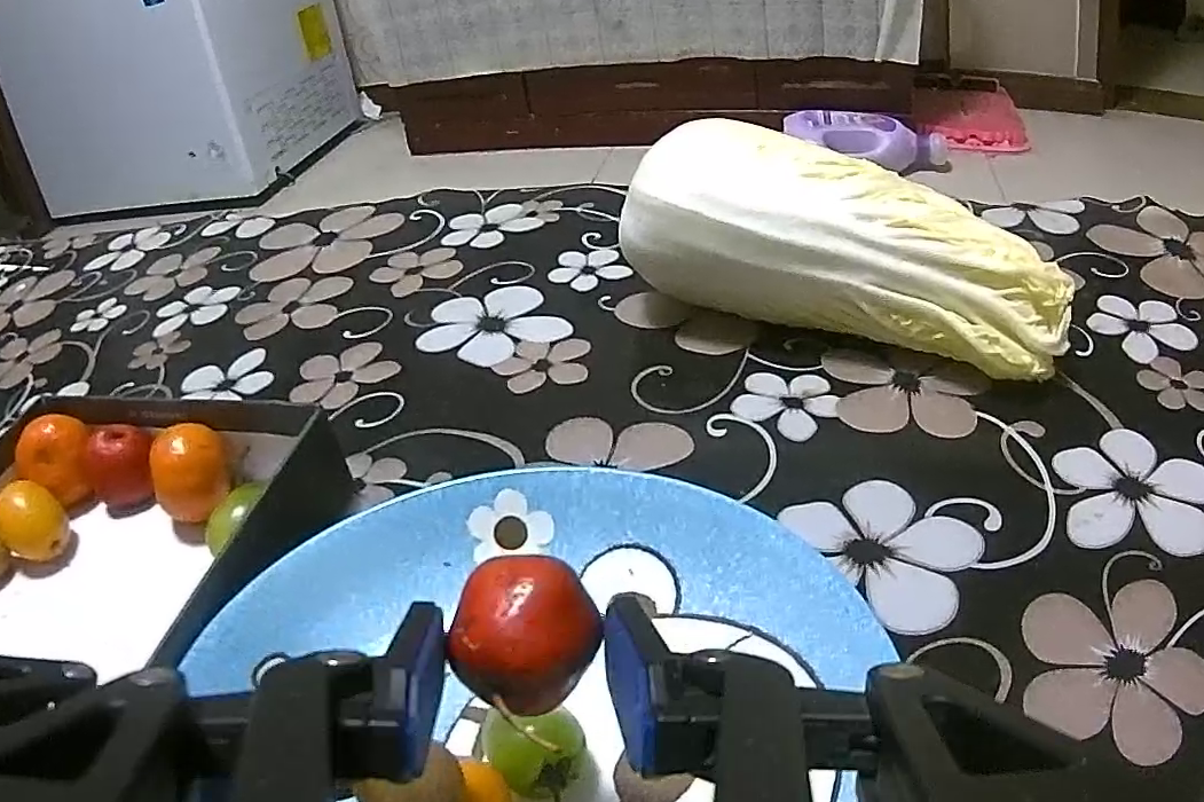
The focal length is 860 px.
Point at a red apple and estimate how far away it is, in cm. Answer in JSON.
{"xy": [527, 621], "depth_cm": 13.8}
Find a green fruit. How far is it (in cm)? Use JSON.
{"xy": [540, 756], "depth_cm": 20.2}
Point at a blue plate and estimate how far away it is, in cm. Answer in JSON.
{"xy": [724, 575], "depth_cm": 24.6}
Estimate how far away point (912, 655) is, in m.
0.230
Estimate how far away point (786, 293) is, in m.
0.345
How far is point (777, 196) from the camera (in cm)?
33.1
